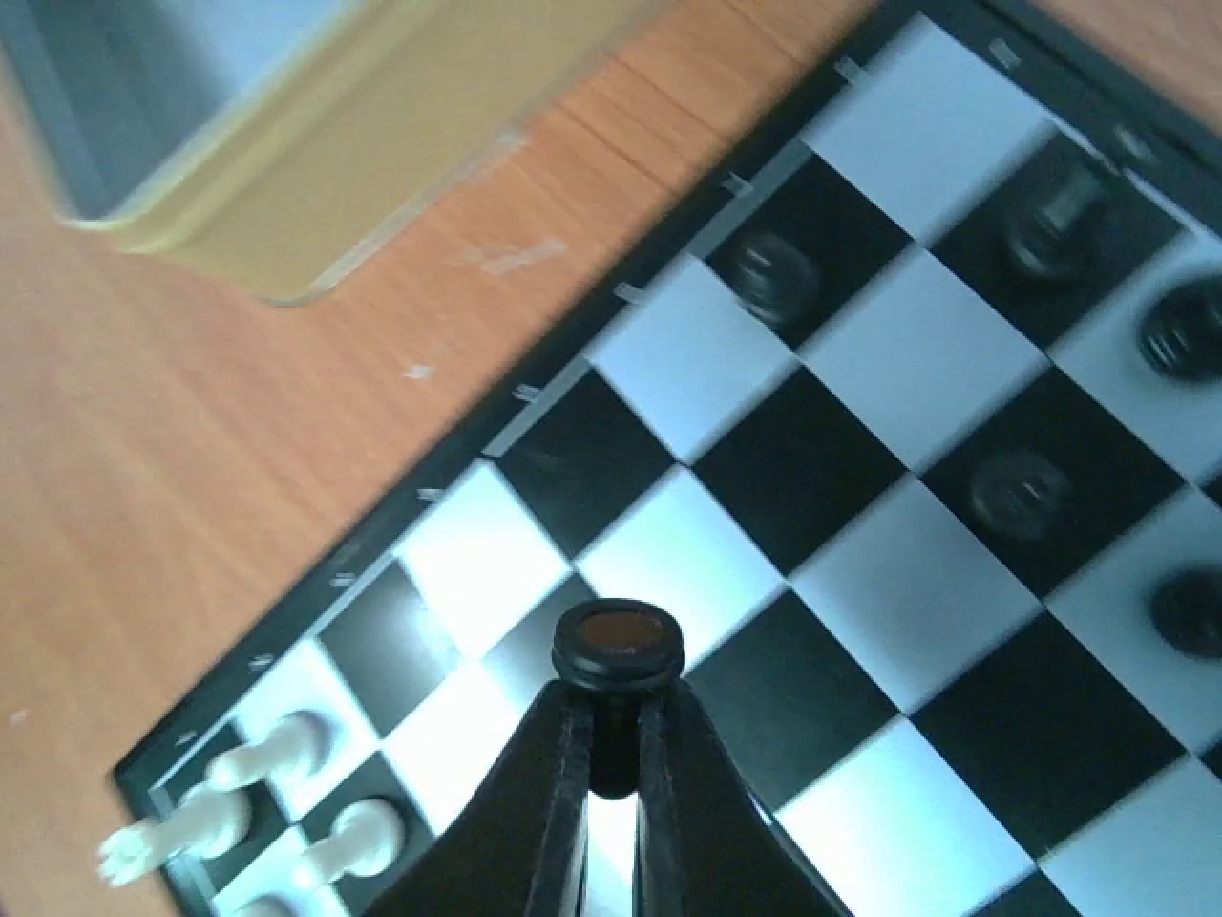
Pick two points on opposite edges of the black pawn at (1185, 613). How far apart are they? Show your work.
Physical size ≈ 1.4 cm
Edges: (1185, 570), (1185, 652)
Size in pixels = 652 - 570 = 82 px
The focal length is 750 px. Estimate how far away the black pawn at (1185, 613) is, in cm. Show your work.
Depth = focal length · physical size / size in pixels = 750 · 1.4 / 82 = 12.8 cm
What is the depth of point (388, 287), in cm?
20.4
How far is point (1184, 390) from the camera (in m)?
0.127
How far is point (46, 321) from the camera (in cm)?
24.7
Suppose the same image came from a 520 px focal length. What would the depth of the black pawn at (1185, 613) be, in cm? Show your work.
Depth = focal length · physical size / size in pixels = 520 · 1.4 / 82 = 8.9 cm
